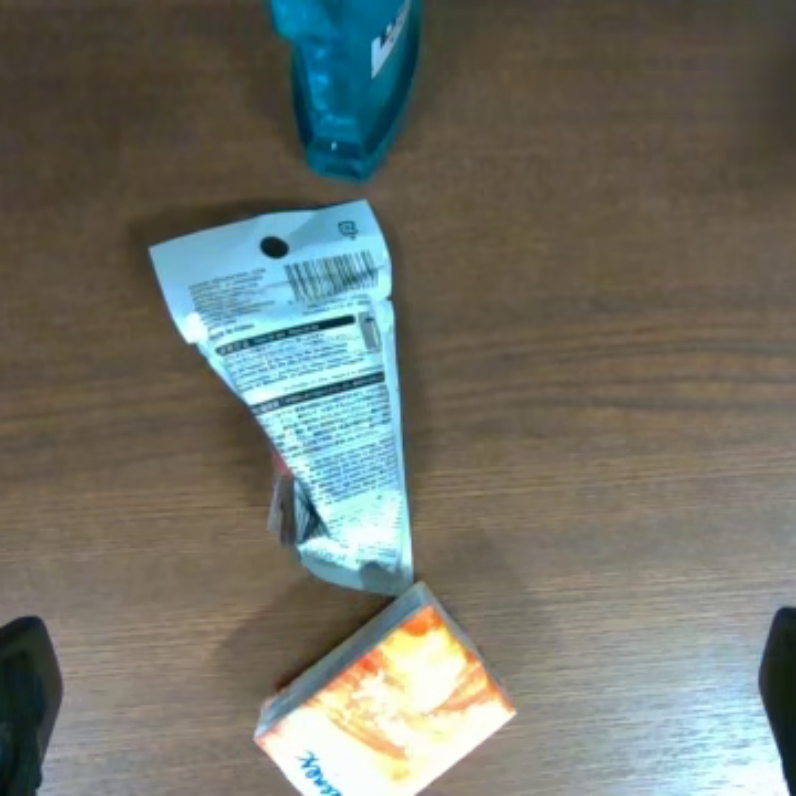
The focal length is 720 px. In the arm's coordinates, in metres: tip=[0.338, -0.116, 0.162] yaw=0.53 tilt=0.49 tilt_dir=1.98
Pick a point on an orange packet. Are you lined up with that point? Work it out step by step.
Orange packet: pixel (396, 706)
Spot straight below the gripper: (384, 511)
Error right in the picture ≈ 0.005 m
Error up in the picture ≈ -0.063 m
Picture right, in the arm's axes = (cos(yaw), sin(yaw)) = (cos(0.53), sin(0.53)) = (0.863, 0.506)
Picture up, in the arm's axes = (-sin(yaw), cos(yaw)) = (-0.506, 0.863)
Move = error right × picture right + error up × picture up = 0.005 × (0.863, 0.506) + (-0.063) × (-0.506, 0.863) = (0.036, -0.052) m
Target = tip + move = (0.338, -0.116) + (0.036, -0.052) = (0.374, -0.168) m
Length of the move = √(0.036² + (-0.052)²) = 0.063 m
Lined up (within 0.02 m)? 0.063 ≥ 0.02, so no
